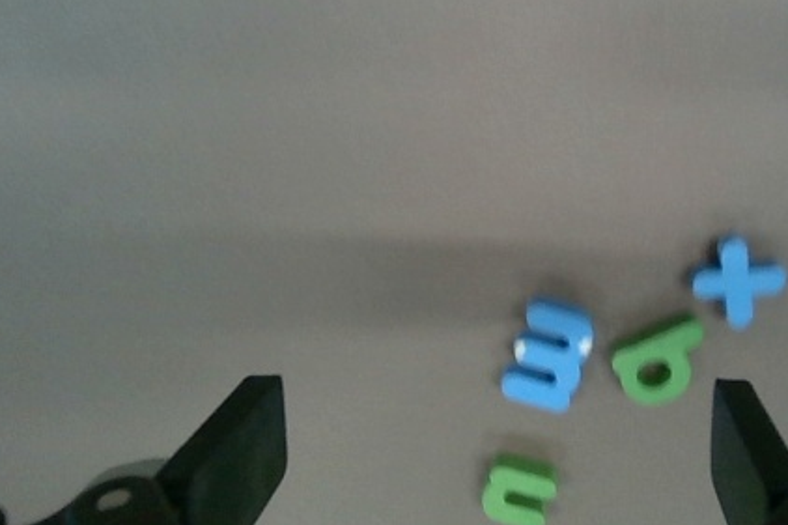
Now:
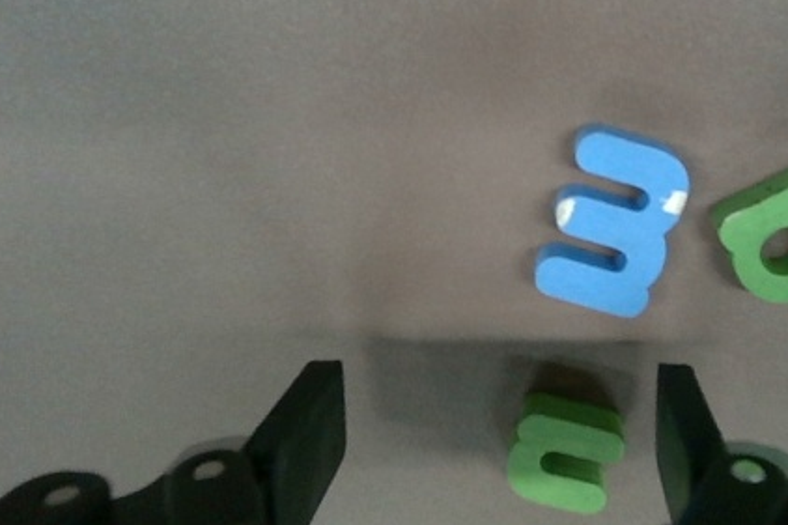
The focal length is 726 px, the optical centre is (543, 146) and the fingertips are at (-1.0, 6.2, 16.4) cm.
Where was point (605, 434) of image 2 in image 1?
[545, 480]
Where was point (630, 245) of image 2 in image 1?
[559, 370]
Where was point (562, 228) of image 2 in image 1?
[518, 358]
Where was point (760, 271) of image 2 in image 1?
[637, 387]
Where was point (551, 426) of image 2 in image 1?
[511, 474]
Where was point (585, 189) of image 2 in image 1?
[531, 335]
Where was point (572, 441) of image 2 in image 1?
[523, 484]
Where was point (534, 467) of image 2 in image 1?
[499, 500]
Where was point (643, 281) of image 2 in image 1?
[567, 391]
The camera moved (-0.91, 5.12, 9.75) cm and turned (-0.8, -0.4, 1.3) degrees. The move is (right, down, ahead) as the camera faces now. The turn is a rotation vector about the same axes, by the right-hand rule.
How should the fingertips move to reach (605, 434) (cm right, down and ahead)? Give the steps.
Same point in image 1: (545, 480)
Lens distortion: small
Corrected for the turn = (545, 480) rotated by (0.8, 0.4, -1.3) degrees = (557, 468)
Shift in x = 557 - 605 = -48 px
Pixels from centre = 557 - 543 = 14 px
Depth = (focal length * move right - pixels from centre * move ahead) / shift = (726 * (-0.91) - 14 * 9.75) / (-48) = (-660.66 - 136.5) / (-48) = -797.16 / (-48) = 16.6 cm
Right of the camera = (x - centre x) * depth / focal length = (605 - 543) * 16.6 / 726 = 1.4 cm
Down from the camera = (y - centre y) * depth / focal length = (434 - 146) * 16.6 / 726 = 6.6 cm
Offset = (right, down, depth) - fingertips = (1.4, 6.6, 16.6) - (-1.0, 6.2, 16.4) = (2.4, 0.4, 0.2) cm
If I closed now, would that point be between the fingertips? maybe
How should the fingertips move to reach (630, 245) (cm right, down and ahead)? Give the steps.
Same point in image 1: (559, 370)
Lens distortion: small
Corrected for the turn = (559, 370) rotated by (0.8, 0.4, -1.3) degrees = (569, 359)
Shift in y = 359 - 245 = 114 px
Pixels from centre = 359 - 146 = 213 px
Depth = (focal length * move down - pixels from centre * move ahead) / shift = (726 * 5.12 - 213 * 9.75) / 114 = (3717.12 - 2076.75) / 114 = 1640.37 / 114 = 14.4 cm
Right of the camera = (x - centre x) * depth / focal length = (630 - 543) * 14.4 / 726 = 1.7 cm
Down from the camera = (y - centre y) * depth / focal length = (245 - 146) * 14.4 / 726 = 2.0 cm
Offset = (right, down, depth) - fingertips = (1.7, 2.0, 14.4) - (-1.0, 6.2, 16.4) = (2.7, -4.2, -2.0) cm
If I closed now, would that point be between the fingertips? no
